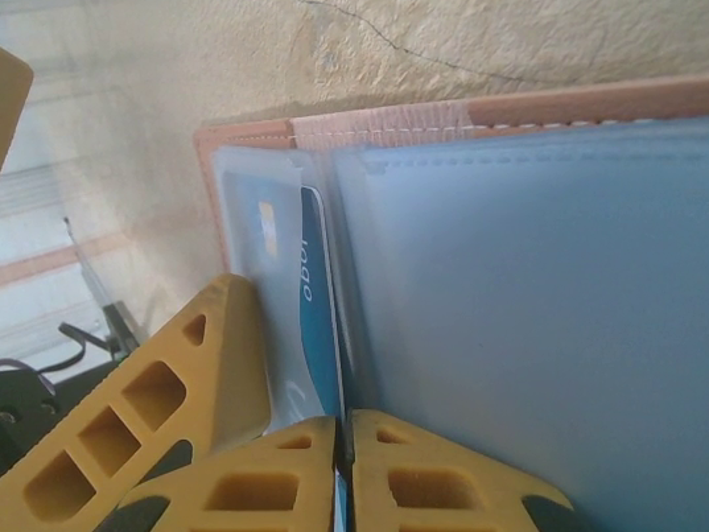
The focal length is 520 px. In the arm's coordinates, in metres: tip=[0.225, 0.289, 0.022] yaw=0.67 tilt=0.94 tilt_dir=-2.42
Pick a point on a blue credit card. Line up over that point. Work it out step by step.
Blue credit card: at (316, 299)
Spot straight below the gripper: (386, 413)
Offset right in the picture ≈ -0.017 m
Offset up in the picture ≈ 0.019 m
Picture right, in the arm's axes = (cos(yaw), sin(yaw)) = (cos(0.67), sin(0.67)) = (0.784, 0.621)
Picture up, in the arm's axes = (-sin(yaw), cos(yaw)) = (-0.621, 0.784)
Move = offset right · picture right + offset up · picture up = -0.017 · (0.784, 0.621) + 0.019 · (-0.621, 0.784) = (-0.025, 0.004) m
Target = tip + move = (0.225, 0.289) + (-0.025, 0.004) = (0.200, 0.293) m
Length of the move = √((-0.025)² + 0.004²) = 0.025 m
Lined up to begin with (within 0.02 m)? 0.025 ≥ 0.02, so no
